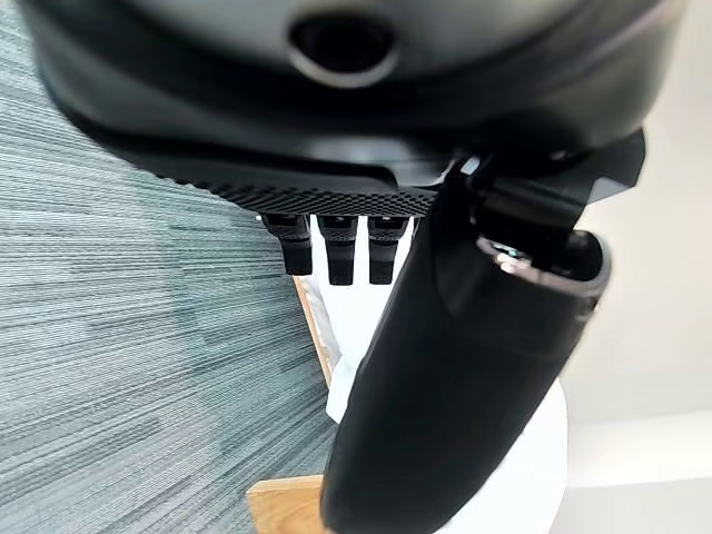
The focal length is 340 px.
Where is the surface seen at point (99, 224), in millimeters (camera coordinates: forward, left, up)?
(624, 504, 103)

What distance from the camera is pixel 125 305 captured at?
62.4 centimetres

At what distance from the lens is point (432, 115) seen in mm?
47

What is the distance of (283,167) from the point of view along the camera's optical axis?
0.192 ft

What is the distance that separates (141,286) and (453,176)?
0.754 m

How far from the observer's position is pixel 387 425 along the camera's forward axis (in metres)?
0.071

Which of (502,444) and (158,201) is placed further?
(158,201)

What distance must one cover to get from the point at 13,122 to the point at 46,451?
20.82 inches

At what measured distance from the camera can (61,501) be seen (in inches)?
18.82

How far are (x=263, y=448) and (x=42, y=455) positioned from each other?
0.403 meters

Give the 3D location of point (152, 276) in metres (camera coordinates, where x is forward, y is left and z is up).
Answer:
(0.681, 0.441, 0.007)

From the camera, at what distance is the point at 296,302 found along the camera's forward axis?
3.318 feet

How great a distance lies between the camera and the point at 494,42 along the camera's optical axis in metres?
0.040

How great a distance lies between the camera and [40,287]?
0.529 meters

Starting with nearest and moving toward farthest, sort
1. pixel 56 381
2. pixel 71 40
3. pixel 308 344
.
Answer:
1. pixel 71 40
2. pixel 56 381
3. pixel 308 344

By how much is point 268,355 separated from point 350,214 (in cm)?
84.5

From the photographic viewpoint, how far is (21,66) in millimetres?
576

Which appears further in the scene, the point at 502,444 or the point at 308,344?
the point at 308,344

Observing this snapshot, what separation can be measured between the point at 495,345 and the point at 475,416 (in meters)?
0.016

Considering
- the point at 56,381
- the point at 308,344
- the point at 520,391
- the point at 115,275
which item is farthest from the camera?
the point at 308,344

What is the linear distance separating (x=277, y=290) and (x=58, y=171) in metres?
0.515

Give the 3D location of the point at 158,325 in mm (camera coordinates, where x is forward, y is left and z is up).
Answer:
(664, 419, -89)

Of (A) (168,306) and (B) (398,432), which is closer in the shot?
(B) (398,432)
